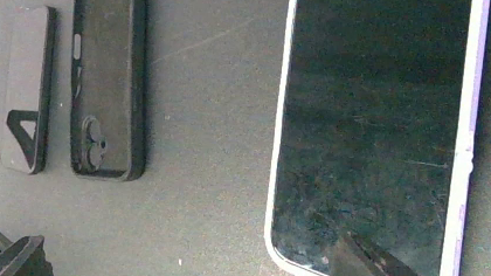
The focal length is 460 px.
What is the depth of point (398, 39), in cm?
16.9
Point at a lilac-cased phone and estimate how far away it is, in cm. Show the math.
Position in the image: (382, 85)
Edges: (280, 82), (478, 104)
Span in the image = sqrt((478 - 280)^2 + (104 - 82)^2) = 199 px
Real span ≈ 7.6 cm
Depth = focal length * real span / span in the image = 460 * 7.6 / 199 = 17.6 cm
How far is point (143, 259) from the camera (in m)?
0.29
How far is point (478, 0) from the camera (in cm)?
15.1
